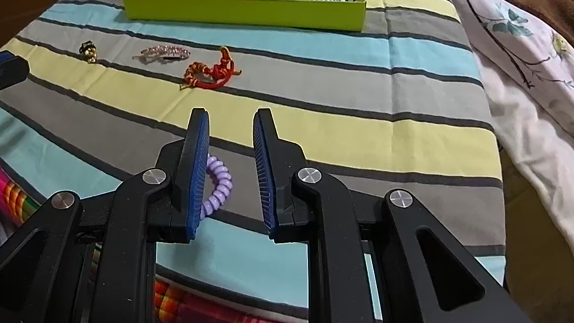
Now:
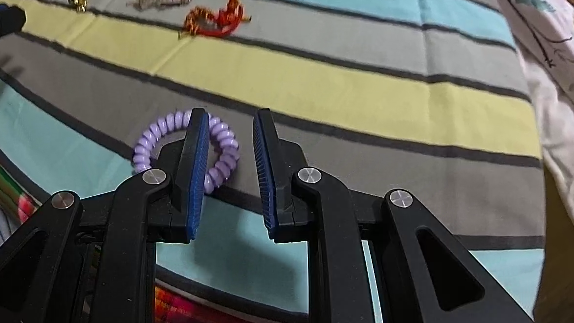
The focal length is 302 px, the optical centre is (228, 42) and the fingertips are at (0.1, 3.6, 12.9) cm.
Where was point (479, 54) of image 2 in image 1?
[442, 91]
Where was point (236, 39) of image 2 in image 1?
[229, 90]
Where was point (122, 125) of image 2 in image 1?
[137, 163]
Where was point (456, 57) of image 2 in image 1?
[420, 96]
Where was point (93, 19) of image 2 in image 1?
[103, 71]
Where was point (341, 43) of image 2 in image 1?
[318, 90]
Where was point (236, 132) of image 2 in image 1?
[229, 168]
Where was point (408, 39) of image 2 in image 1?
[377, 83]
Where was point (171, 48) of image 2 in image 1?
[174, 98]
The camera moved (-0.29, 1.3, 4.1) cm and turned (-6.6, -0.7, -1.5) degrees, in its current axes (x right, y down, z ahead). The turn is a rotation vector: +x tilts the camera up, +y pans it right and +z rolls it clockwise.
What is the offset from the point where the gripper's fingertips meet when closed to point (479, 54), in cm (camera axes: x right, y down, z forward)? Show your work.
In image 1: (442, 91)
Lens distortion: too large to triangulate
Depth by eye ≈ 16.4 cm
Right of the camera ≈ 18.4 cm
Down from the camera ≈ 0.9 cm
From the fingertips = (right, down, depth) − fingertips = (18.4, 0.9, 16.4) − (0.1, 3.6, 12.9) = (18.3, -2.7, 3.5) cm
Would the fingertips close on that exact spot? no
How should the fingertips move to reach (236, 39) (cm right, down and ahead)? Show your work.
In image 1: (229, 90)
Lens distortion: small
Corrected for the turn = (229, 90) rotated by (6.6, 0.7, 1.5) degrees = (232, 55)
Shift in y = 55 − 39 = 16 px
Pixels from centre = 55 − 42 = 13 px
Depth = (focal length × move down − pixels from centre × move ahead) ÷ shift = (302 × 1.3 − 13 × 4.1) ÷ 16 = (392.6 − 53.3) ÷ 16 = 339.3 ÷ 16 = 21.2 cm
Right of the camera = (x − centre x) × depth ÷ focal length = (236 − 228) × 21.2 ÷ 302 = 0.6 cm
Down from the camera = (y − centre y) × depth ÷ focal length = (39 − 42) × 21.2 ÷ 302 = -0.2 cm
From the fingertips = (right, down, depth) − fingertips = (0.6, -0.2, 21.2) − (0.1, 3.6, 12.9) = (0.5, -3.8, 8.3) cm
Would the fingertips close on that exact spot? no
